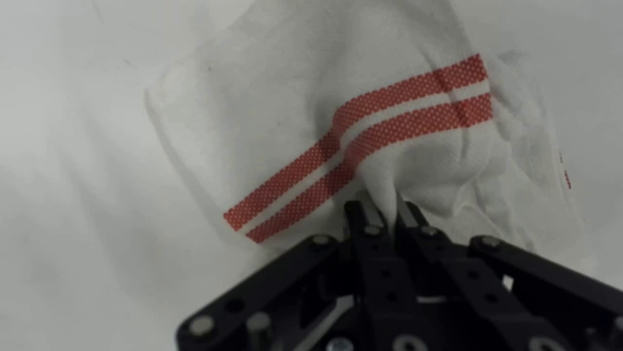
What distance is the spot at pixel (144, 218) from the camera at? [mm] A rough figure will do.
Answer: 192 millimetres
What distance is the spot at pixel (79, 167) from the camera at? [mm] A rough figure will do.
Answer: 186 millimetres
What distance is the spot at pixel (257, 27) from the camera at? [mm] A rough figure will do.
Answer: 167 millimetres
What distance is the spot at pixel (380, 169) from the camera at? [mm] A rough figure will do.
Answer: 156 millimetres
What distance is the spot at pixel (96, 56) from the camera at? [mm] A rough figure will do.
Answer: 172 millimetres
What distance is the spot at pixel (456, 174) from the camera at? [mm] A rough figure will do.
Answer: 162 millimetres
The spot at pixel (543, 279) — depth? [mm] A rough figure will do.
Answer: 105 millimetres
